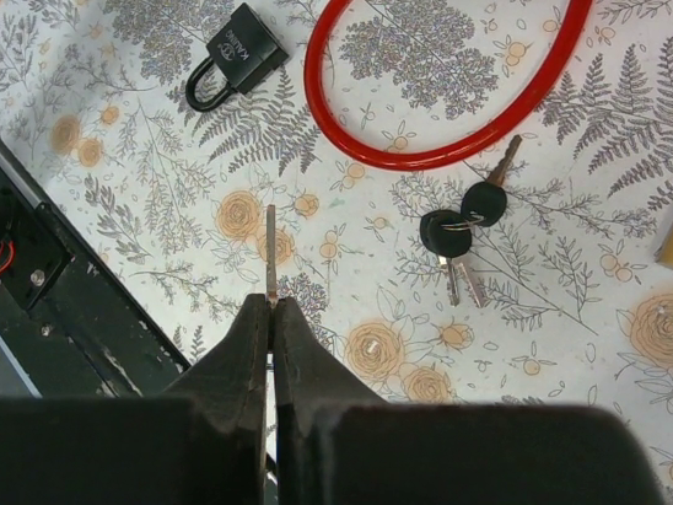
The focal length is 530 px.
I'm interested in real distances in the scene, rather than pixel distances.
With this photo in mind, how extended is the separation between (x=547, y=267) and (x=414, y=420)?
33.2cm

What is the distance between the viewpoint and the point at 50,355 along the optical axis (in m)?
0.451

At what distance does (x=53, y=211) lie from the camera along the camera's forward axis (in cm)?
47.6

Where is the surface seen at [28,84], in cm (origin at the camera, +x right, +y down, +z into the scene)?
(-31.7, -17.4, 51.0)

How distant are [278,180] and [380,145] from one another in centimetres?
8.2

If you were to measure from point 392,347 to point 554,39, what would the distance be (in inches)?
8.94

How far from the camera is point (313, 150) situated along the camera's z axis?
40.1cm

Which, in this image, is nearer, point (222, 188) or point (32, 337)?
point (222, 188)

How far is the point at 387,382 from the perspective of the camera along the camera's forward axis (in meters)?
0.363

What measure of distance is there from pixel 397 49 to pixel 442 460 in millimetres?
394

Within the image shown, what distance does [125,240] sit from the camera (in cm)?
44.5

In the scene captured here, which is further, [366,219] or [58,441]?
[366,219]

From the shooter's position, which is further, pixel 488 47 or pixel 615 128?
pixel 488 47

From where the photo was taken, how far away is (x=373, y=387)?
1.197ft

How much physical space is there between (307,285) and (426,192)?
10.6 cm

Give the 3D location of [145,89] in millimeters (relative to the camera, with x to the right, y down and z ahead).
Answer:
(-172, -148, 460)

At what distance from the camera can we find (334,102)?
0.401 metres

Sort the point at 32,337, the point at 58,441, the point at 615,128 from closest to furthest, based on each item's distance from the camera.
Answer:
the point at 58,441
the point at 615,128
the point at 32,337

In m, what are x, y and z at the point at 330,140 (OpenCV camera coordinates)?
(-0.005, -0.082, 0.391)

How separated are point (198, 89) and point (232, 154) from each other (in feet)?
0.233

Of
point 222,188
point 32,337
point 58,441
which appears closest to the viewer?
point 58,441

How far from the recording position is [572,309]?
0.335 m

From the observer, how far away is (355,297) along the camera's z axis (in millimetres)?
377
